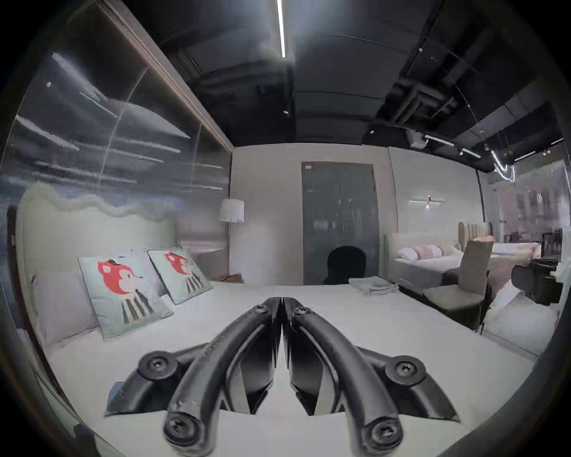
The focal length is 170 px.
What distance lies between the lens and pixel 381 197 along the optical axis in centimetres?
293.2

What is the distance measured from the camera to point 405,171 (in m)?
2.907

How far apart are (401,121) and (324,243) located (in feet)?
10.807

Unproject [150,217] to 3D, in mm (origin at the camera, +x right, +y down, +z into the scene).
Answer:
(-1173, -93, 1162)

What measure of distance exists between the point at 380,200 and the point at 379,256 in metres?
1.073

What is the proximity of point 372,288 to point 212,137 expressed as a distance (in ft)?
9.641

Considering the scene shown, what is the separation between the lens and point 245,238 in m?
3.024

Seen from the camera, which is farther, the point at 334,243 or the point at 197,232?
the point at 334,243

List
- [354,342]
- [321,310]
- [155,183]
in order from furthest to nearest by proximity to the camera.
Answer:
[155,183] → [321,310] → [354,342]

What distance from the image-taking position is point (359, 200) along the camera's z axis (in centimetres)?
296.7

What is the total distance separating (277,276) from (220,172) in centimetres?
211.8

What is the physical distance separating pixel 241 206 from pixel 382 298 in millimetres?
2066

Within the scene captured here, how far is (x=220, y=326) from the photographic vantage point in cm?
65.7

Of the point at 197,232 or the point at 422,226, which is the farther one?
the point at 422,226

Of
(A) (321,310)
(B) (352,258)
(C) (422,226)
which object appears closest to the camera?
(A) (321,310)

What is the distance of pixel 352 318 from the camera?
723 mm

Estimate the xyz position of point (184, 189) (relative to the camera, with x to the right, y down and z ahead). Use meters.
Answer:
(-1.201, -0.465, 1.737)

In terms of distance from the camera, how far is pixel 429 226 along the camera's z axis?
2.773 metres

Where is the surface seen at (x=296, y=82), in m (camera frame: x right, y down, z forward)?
(0.124, -1.812, 1.592)

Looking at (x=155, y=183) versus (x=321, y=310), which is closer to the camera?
(x=321, y=310)

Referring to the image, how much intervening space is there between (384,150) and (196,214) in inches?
146.93

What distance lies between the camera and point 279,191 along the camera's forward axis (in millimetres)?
3062

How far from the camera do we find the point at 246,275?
296.7 centimetres
